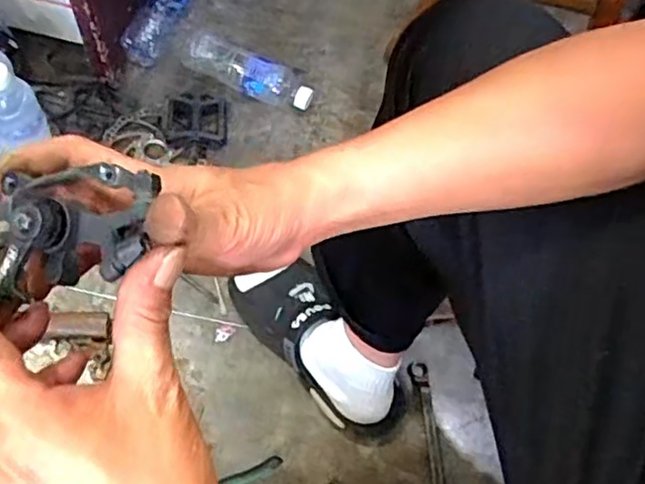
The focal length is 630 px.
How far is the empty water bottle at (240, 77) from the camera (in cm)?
98.2
